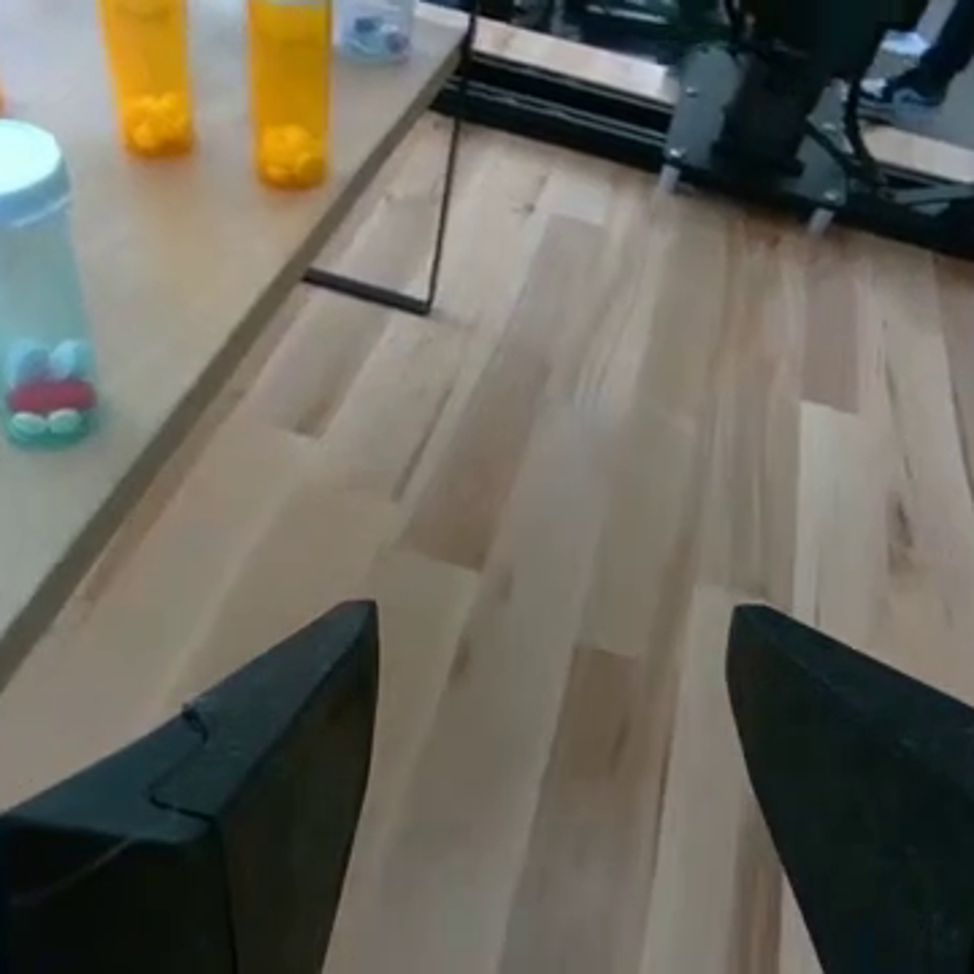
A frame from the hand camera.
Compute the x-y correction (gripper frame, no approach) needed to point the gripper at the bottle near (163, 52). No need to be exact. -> 10 cm left; 9 cm up.
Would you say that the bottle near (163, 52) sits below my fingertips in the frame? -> No.
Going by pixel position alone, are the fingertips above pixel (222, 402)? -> No.
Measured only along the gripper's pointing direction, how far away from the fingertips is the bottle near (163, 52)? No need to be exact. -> 18 cm.
